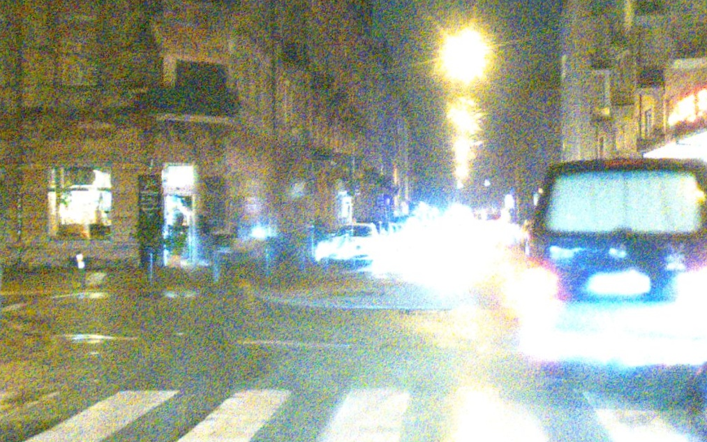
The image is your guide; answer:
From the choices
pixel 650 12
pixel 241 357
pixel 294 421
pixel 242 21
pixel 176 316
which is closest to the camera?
pixel 294 421

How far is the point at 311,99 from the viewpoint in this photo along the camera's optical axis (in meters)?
59.7

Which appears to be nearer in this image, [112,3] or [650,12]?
[112,3]

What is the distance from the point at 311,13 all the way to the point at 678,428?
53.5m

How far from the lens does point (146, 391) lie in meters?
9.86

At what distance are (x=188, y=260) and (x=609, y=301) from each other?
2755 centimetres

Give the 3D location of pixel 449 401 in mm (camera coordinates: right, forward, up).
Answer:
(775, 9144, -1398)

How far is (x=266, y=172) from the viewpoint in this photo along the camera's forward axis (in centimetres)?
4604

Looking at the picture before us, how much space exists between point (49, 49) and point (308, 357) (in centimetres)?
2165

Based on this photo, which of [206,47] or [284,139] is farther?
[284,139]

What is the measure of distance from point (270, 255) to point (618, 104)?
19.3 m

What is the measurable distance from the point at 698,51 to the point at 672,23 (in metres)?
5.02

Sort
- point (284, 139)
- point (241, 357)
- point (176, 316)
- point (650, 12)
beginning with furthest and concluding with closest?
1. point (284, 139)
2. point (650, 12)
3. point (176, 316)
4. point (241, 357)

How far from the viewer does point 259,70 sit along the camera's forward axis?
45.1 m

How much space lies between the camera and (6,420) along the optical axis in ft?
28.6

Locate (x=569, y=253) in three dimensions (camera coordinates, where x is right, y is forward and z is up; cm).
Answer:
(179, 922, -25)

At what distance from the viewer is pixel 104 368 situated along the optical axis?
1150cm

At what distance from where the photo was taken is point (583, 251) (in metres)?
9.21

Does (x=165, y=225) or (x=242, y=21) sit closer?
(x=165, y=225)

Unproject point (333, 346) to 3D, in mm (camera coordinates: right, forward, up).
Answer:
(-212, 12916, -1359)

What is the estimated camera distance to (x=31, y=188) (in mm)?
35929

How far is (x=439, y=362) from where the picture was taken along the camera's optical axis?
1136 centimetres

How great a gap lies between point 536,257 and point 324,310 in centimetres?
910
